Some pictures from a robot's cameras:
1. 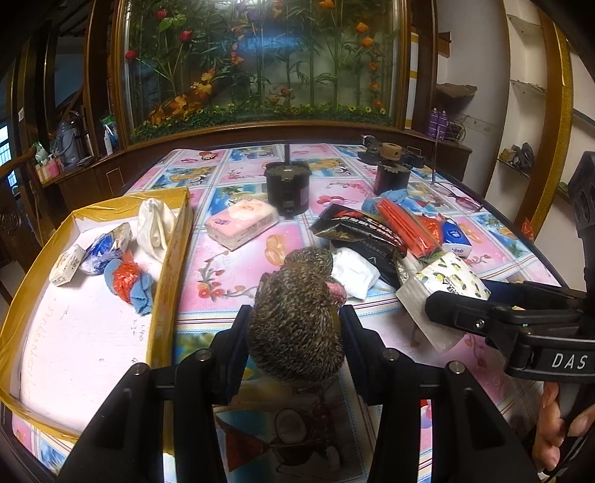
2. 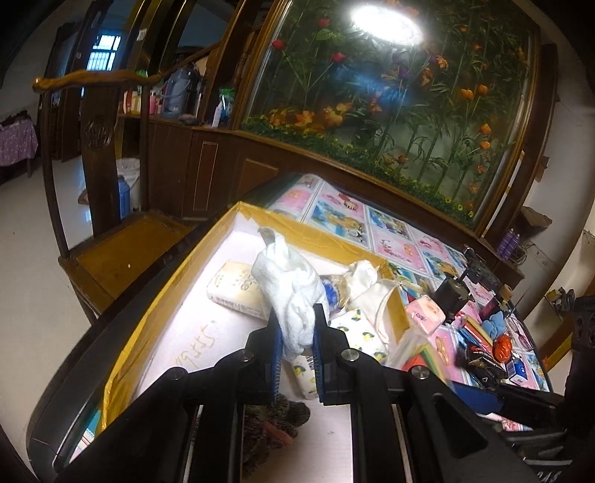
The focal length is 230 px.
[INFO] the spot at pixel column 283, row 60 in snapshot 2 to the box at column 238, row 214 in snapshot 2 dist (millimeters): 1349
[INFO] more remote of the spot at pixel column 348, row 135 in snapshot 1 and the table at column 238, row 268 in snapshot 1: spot at pixel column 348, row 135 in snapshot 1
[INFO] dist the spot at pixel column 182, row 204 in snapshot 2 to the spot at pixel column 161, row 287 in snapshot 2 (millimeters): 1401
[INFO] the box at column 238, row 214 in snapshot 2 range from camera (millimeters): 301
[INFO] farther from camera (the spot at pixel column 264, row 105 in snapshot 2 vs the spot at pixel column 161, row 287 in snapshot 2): spot at pixel column 264, row 105 in snapshot 2
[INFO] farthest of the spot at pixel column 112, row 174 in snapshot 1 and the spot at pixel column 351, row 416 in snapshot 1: spot at pixel column 112, row 174 in snapshot 1
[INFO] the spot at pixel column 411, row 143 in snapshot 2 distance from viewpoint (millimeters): 1183
